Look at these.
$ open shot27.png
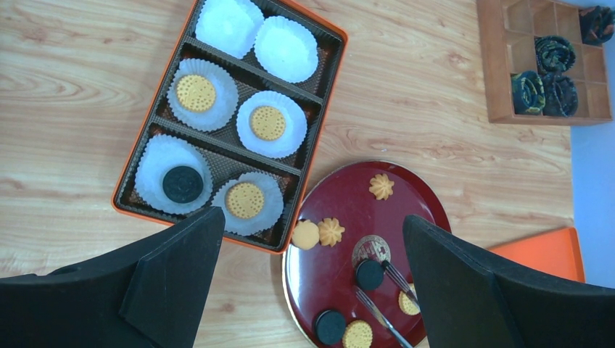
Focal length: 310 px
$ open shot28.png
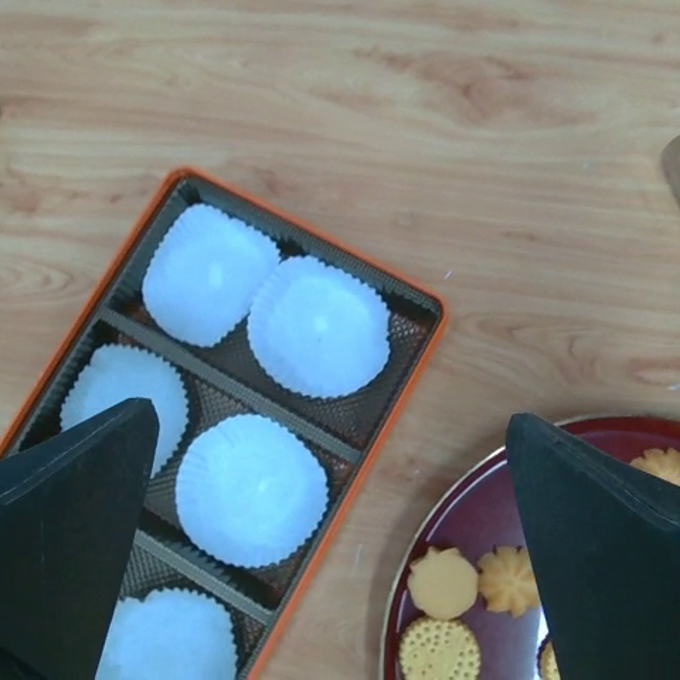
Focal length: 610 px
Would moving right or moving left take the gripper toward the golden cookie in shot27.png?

Left

